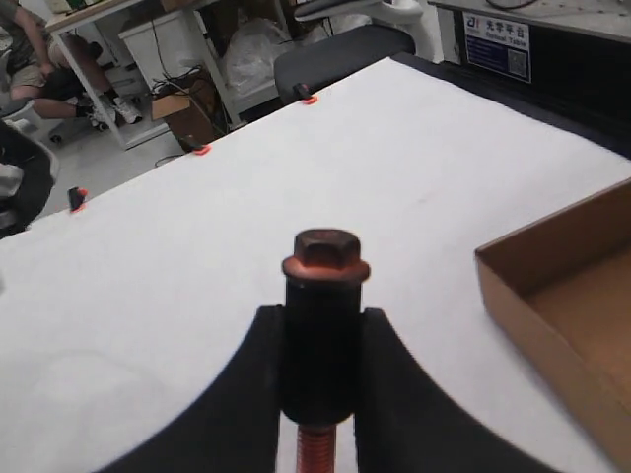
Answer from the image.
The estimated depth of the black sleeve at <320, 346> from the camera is 0.107 m.
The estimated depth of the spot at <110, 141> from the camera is 2.978 m.
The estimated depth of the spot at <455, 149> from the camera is 0.469 m.
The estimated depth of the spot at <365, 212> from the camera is 0.434 m.
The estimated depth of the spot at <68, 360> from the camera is 0.400 m.
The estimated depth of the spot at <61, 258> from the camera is 0.541 m.
